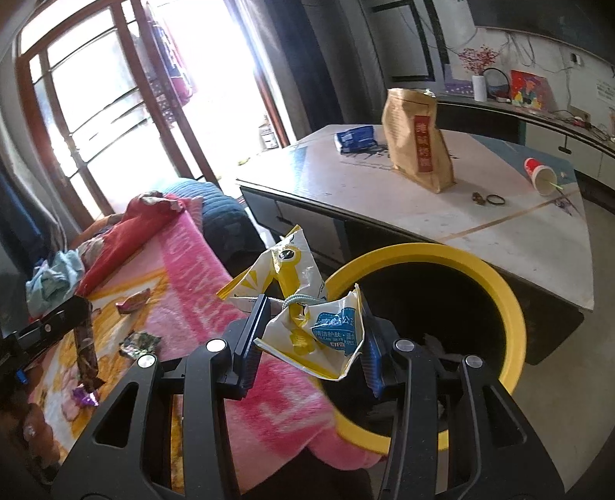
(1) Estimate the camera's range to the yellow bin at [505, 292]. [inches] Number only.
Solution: 8.2
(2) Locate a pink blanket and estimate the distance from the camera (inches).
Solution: [199, 277], 12.8 inches
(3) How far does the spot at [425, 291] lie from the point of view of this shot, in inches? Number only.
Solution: 13.0
